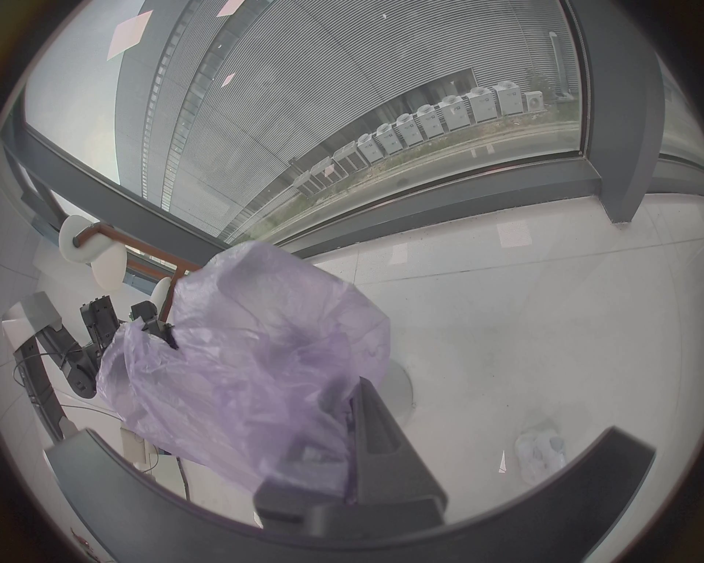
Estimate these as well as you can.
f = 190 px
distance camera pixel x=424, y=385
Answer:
31.8 cm
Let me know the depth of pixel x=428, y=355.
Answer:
33.6 cm
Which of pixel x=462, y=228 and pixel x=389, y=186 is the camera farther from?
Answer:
pixel x=389, y=186
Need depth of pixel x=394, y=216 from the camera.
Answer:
45.3 cm
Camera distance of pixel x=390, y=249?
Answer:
48.9 cm
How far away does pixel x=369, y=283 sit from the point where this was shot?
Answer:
49.0 cm
